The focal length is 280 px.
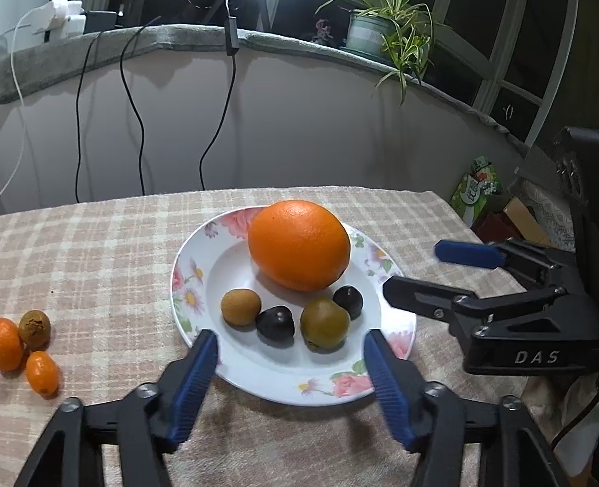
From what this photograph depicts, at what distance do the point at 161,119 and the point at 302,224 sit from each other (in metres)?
0.353

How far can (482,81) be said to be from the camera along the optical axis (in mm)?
1447

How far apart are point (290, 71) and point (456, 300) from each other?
1.456 feet

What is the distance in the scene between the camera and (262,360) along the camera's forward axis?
0.162m

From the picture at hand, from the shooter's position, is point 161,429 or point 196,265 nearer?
point 161,429

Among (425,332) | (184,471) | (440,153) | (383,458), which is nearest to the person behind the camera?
(184,471)

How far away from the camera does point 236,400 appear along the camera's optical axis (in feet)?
0.481

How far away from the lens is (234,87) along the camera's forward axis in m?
0.401

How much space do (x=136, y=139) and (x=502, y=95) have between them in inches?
90.00

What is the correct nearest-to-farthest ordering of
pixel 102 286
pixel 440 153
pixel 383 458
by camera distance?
pixel 383 458 < pixel 102 286 < pixel 440 153

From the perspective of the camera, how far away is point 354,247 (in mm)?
249

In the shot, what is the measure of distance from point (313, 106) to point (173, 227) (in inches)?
14.05

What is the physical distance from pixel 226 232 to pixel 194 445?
0.159 meters

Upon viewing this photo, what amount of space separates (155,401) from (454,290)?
134 millimetres

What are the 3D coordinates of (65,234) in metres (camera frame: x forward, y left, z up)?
(0.204, 0.228, 0.014)

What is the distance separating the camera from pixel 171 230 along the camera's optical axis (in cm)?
24.7

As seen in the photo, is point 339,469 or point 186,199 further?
point 186,199

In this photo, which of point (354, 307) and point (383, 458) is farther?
point (354, 307)

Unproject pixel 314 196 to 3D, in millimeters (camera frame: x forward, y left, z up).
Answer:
(357, -19, 61)

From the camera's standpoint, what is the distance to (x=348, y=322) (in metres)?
0.182

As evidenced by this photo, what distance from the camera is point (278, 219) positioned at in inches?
7.62

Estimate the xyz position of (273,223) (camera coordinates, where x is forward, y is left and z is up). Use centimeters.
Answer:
(19.3, 1.8, 1.4)

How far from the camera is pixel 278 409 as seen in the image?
0.148 meters
